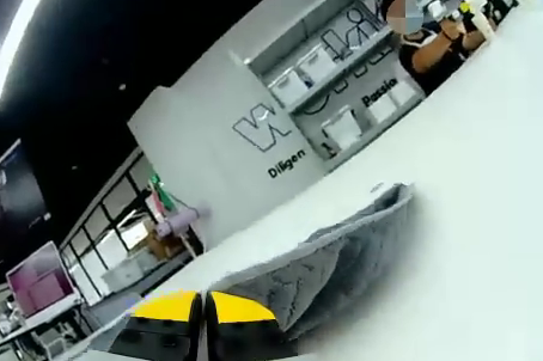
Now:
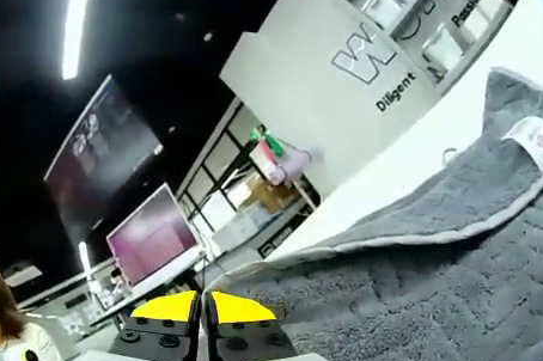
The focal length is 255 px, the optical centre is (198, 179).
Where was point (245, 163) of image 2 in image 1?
[141, 206]
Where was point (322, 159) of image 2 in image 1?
[209, 216]
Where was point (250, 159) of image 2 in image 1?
[145, 204]
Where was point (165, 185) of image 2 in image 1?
[51, 242]
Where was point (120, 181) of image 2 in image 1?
[18, 232]
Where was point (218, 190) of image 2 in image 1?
[113, 229]
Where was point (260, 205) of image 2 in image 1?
[148, 251]
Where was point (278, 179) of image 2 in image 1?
[163, 232]
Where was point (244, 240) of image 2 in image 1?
[130, 284]
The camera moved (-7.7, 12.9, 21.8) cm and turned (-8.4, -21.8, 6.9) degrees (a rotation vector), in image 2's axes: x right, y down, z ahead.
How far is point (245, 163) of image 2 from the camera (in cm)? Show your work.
Match in image 1: (141, 206)
Lens distortion: small
Corrected for the turn = (141, 206) rotated by (8.4, 21.8, -6.9) degrees = (241, 169)
Disparity in y = 169 − 163 = 6 px, too small to triangulate
Estimated depth ≈ 421.0 cm
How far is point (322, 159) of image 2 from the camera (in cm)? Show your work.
Match in image 1: (209, 216)
Lens distortion: too large to triangulate
Estimated depth ≈ 257.2 cm
